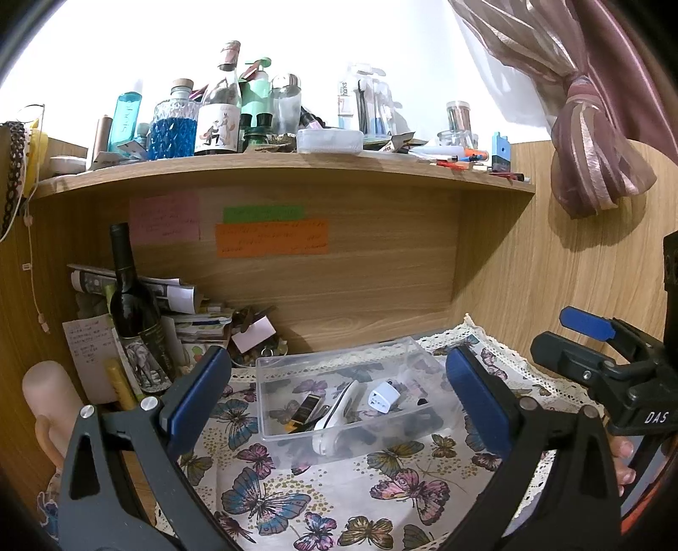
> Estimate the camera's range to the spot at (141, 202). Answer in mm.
357
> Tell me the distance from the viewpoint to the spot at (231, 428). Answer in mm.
291
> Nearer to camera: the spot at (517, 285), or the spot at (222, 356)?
spot at (222, 356)
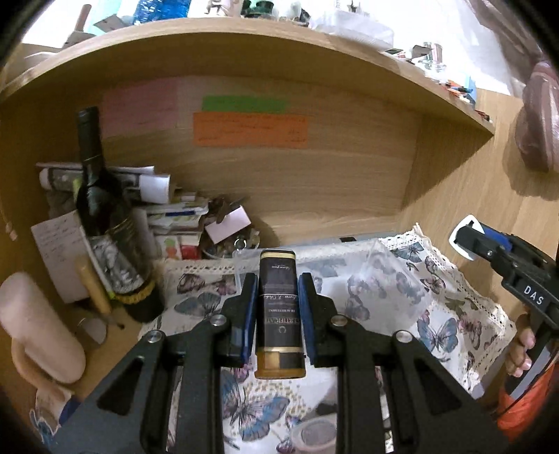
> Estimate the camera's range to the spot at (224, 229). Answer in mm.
347
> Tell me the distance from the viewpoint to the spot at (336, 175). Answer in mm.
439
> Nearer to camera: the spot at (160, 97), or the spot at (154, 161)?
spot at (160, 97)
